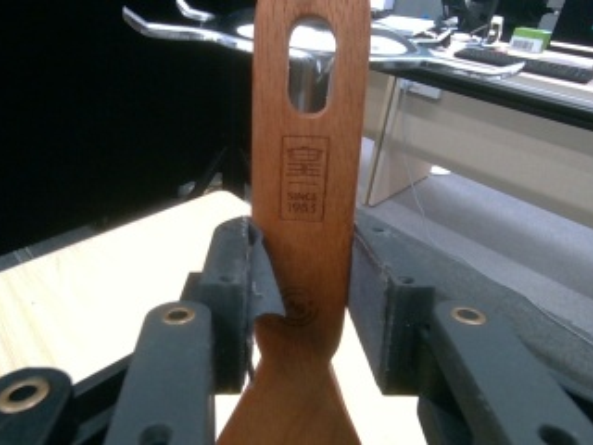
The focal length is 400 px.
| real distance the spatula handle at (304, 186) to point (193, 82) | 118.5 cm |
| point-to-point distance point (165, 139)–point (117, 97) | 21.2 cm |
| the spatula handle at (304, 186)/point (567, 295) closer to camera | the spatula handle at (304, 186) |
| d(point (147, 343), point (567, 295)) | 189.9 cm |
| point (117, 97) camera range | 97.5 cm |
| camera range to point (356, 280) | 9.4 cm |
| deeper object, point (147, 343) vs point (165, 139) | point (165, 139) |
